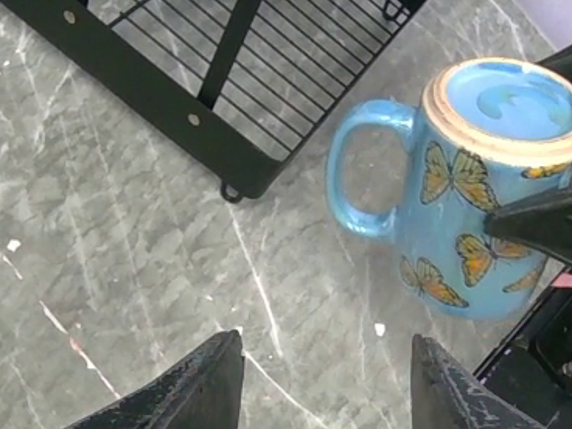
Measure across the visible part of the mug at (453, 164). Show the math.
Actual span ≈ 12.7 cm
Opposite edges: (405, 287), (496, 58)
Apparent span = √((496 − 405)² + (287 − 58)²) = 246 px
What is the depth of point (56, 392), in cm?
37.0
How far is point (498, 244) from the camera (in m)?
0.323
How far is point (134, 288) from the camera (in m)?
0.414
